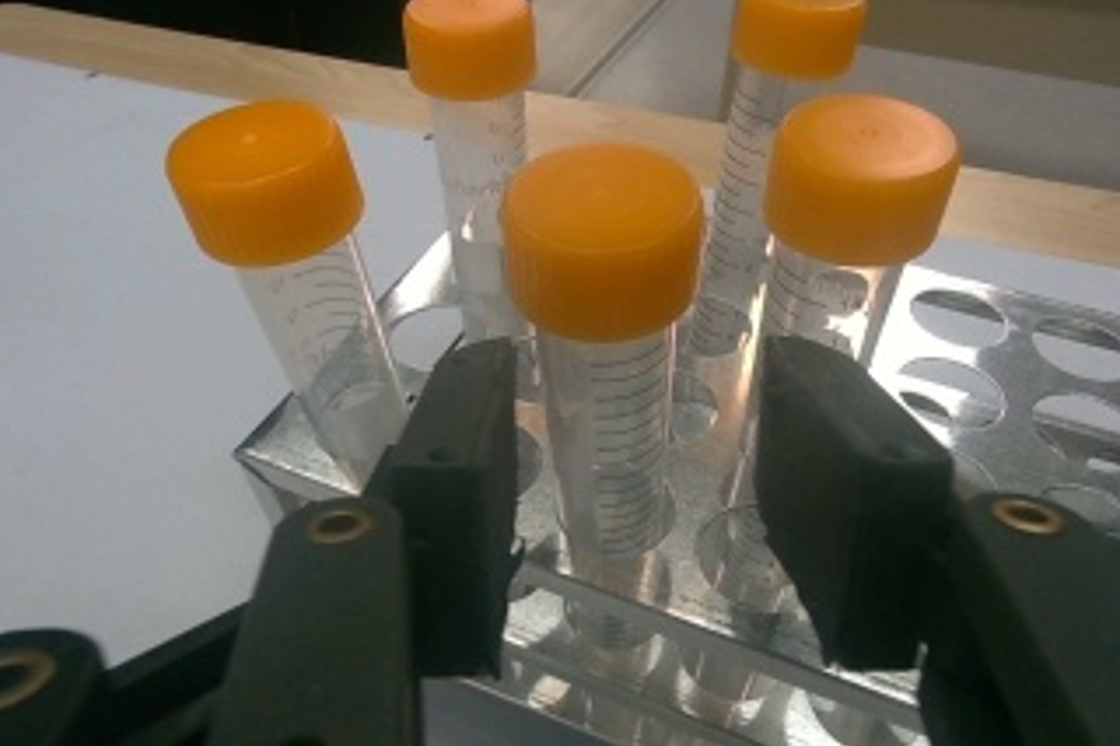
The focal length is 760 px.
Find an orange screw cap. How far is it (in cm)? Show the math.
Pixel: (866, 155)
Endpoints: (775, 151), (944, 208)
Span in the image = √((944 - 775)² + (208 - 151)²) = 178 px
Real span ≈ 2.0 cm
Depth = focal length × real span / span in the image = 760 × 2.0 / 178 = 8.5 cm
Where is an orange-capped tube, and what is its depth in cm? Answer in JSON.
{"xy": [603, 208], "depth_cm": 7.8}
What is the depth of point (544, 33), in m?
2.196
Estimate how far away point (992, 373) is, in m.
0.140
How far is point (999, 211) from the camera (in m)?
0.349
